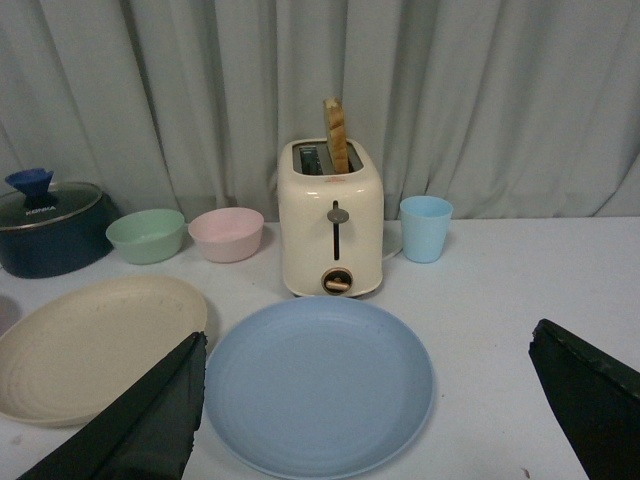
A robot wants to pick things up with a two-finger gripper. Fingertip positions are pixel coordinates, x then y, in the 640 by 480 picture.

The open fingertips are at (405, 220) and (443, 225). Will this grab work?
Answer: No

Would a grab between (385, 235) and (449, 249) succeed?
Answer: No

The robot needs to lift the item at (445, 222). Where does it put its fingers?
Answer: [[393, 219], [455, 226]]

